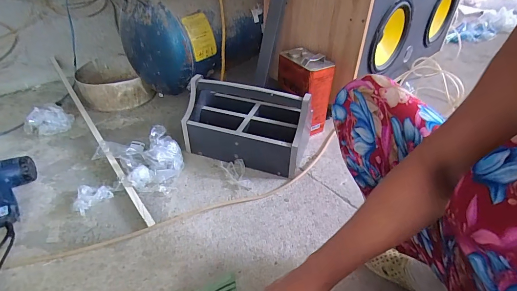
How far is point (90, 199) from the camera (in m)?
0.745
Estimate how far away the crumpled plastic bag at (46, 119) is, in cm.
97.5
